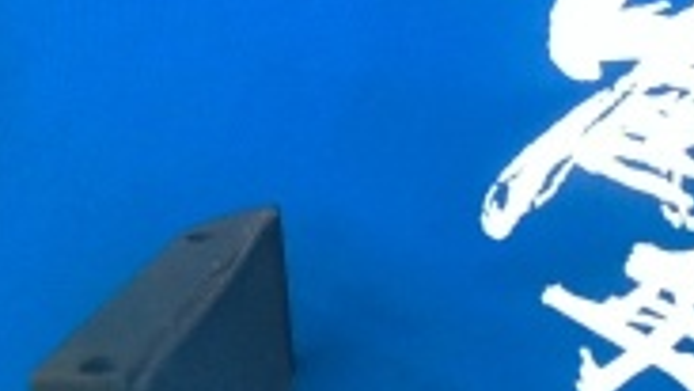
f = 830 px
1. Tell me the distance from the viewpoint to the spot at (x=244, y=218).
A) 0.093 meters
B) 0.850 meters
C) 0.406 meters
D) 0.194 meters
A
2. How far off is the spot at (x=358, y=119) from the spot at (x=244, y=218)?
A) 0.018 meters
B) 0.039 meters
B
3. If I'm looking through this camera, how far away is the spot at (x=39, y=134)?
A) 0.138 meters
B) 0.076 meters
A
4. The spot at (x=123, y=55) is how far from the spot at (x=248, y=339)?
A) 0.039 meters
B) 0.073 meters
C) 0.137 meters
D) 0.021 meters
B
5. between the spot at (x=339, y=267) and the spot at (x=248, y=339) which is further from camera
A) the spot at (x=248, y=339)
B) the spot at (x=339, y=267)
B
